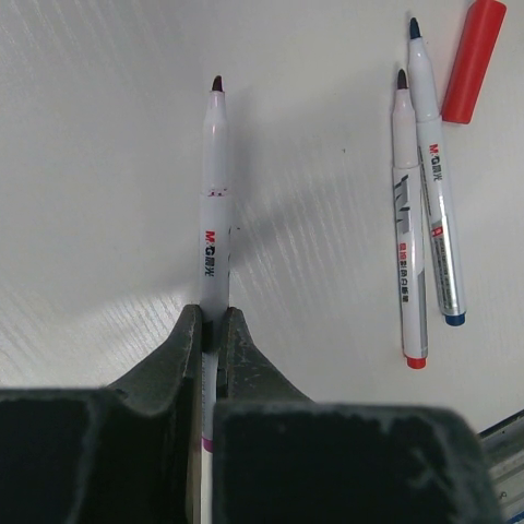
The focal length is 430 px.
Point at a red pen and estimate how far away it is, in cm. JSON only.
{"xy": [408, 251], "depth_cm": 18.2}
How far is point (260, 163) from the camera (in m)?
0.156
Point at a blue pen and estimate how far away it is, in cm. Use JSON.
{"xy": [433, 197], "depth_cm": 17.6}
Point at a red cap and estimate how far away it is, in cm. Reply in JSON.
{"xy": [474, 60], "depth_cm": 15.6}
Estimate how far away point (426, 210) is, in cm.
18.5
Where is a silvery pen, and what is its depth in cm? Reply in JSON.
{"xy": [213, 209], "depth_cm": 12.8}
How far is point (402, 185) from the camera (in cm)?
17.1
